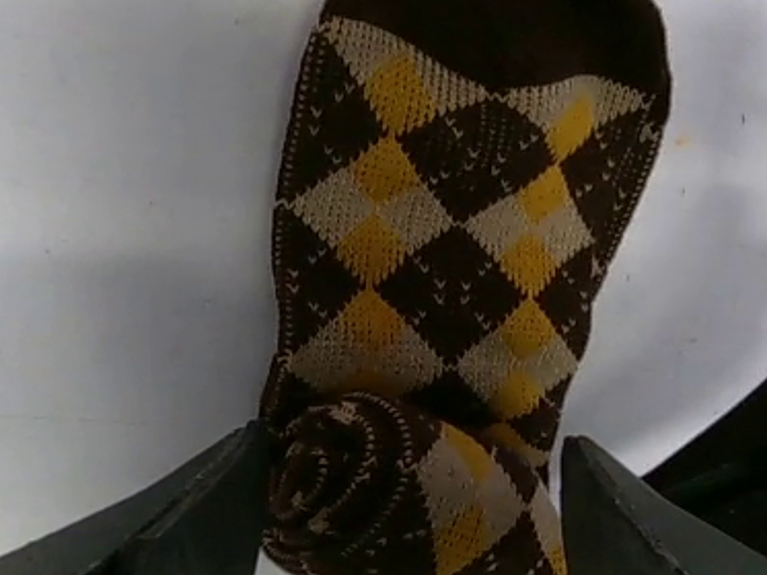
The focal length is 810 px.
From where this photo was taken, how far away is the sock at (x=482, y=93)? 16 cm
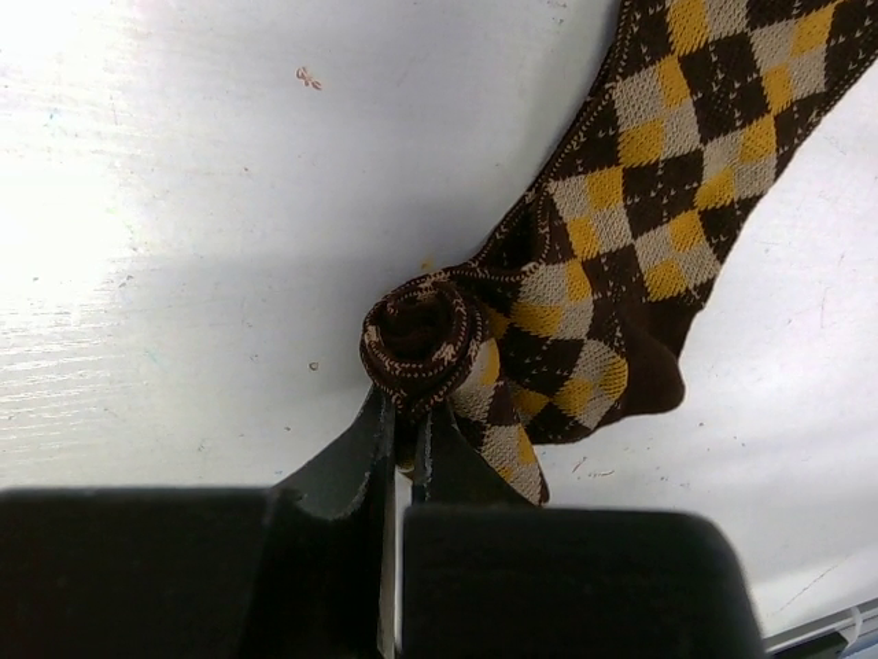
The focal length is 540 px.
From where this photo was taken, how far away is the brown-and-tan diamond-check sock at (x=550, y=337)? 16 cm
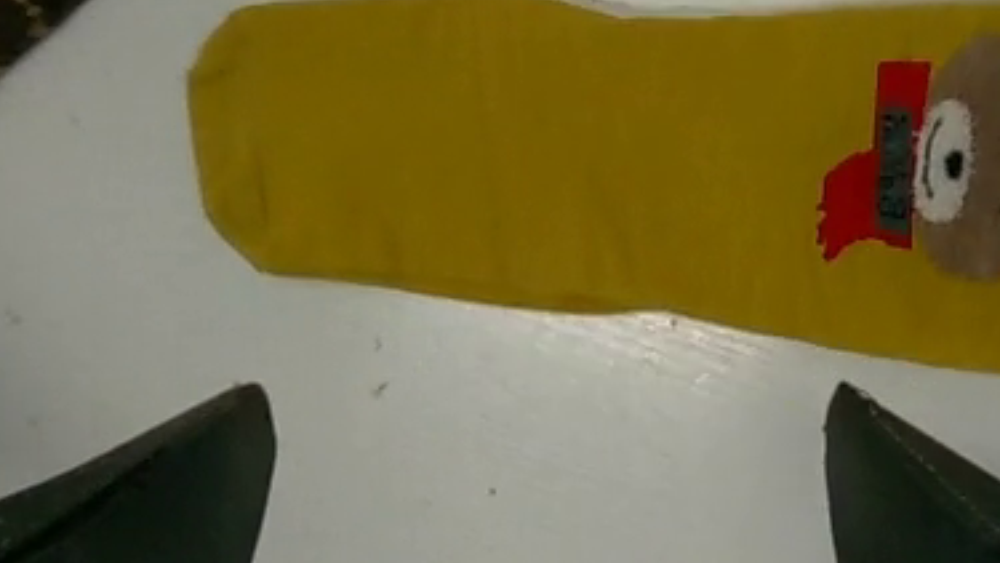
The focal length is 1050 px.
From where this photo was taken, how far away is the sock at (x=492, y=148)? 30 cm
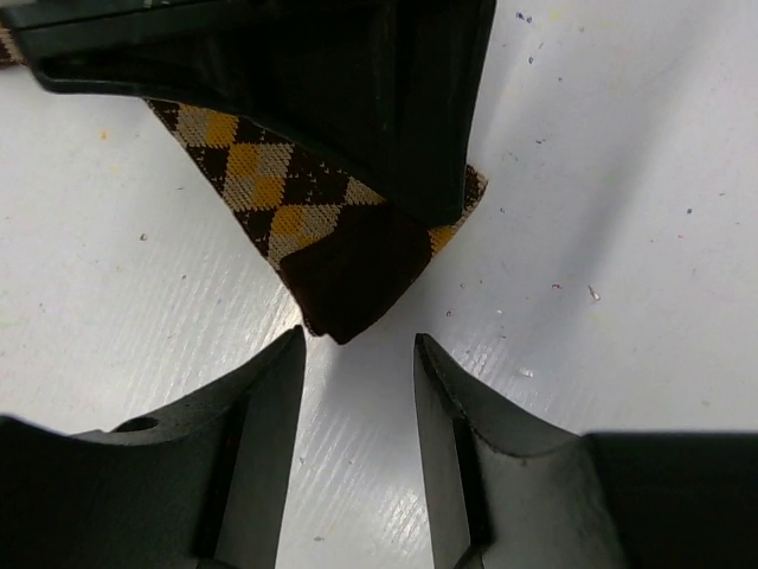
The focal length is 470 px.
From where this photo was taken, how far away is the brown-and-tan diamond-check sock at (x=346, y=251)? 17 cm
